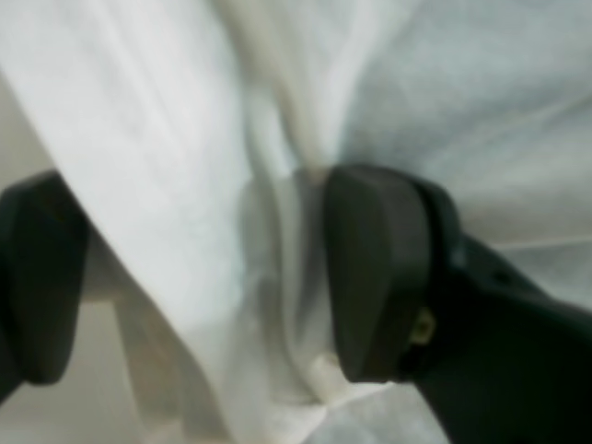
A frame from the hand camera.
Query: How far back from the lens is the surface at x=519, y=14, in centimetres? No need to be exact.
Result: 10 cm.
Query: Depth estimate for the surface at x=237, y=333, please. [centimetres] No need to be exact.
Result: 11 cm.
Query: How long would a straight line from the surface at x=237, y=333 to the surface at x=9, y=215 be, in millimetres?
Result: 56 mm.
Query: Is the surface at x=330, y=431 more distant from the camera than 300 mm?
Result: No.
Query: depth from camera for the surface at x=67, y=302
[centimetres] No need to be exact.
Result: 9 cm.
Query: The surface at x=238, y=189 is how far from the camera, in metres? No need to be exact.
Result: 0.11 m.
